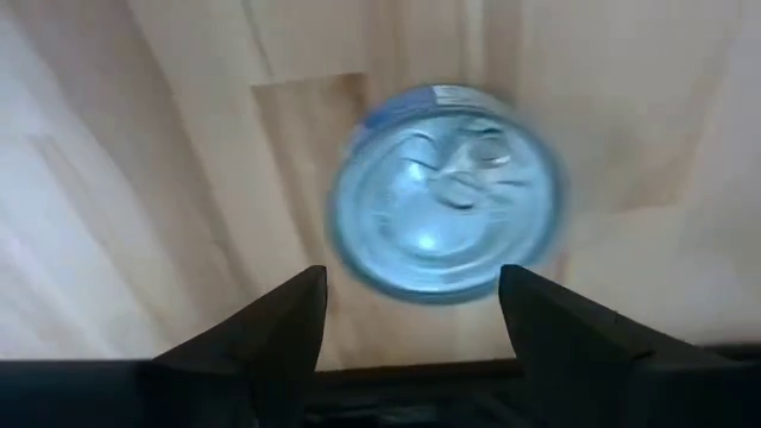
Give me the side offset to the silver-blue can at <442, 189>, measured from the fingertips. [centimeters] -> Around 1.4 cm right.
